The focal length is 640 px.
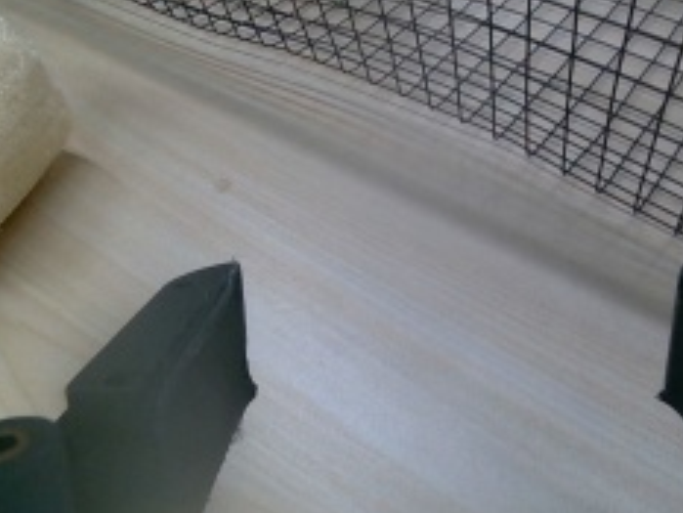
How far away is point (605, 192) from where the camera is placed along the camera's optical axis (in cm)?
18.7

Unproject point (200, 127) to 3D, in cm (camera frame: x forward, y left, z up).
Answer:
(24.4, 5.1, 4.8)

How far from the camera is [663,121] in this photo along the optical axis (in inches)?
7.78

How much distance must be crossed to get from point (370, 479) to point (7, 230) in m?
0.16

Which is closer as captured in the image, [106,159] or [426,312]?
[426,312]

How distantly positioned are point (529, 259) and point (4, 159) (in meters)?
0.17

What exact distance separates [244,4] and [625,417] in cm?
23.7

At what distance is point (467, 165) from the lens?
20.6cm

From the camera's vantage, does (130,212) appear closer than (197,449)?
No

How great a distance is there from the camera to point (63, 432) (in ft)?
0.23

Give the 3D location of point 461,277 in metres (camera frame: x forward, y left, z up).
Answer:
(0.180, -0.035, -0.006)

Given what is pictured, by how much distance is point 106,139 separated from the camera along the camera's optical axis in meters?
0.25

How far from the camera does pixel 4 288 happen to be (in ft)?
0.70

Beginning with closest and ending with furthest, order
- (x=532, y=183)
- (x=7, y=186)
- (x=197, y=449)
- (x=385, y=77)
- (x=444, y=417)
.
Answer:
(x=197, y=449)
(x=444, y=417)
(x=532, y=183)
(x=7, y=186)
(x=385, y=77)

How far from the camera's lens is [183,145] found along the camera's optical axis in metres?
0.24

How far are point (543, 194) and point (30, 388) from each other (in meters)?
0.16

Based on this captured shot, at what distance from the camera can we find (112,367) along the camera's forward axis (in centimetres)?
7.3

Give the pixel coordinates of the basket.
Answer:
[658,74]
